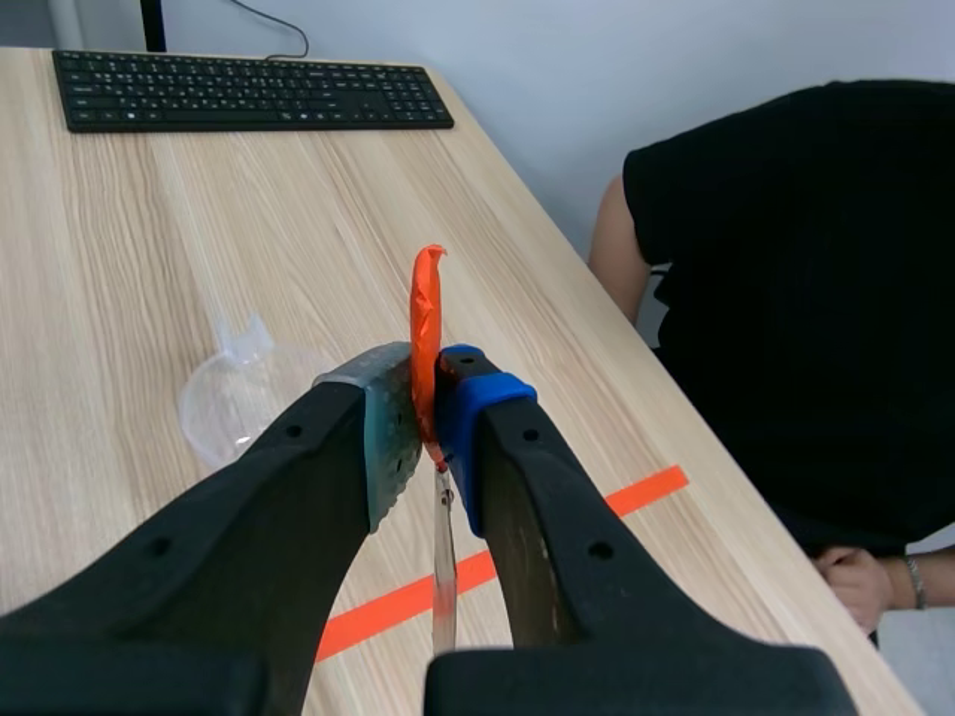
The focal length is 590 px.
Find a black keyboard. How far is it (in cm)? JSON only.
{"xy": [114, 93], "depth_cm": 57.2}
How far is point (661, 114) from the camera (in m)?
0.802
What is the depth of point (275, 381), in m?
0.395
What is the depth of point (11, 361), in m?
0.401
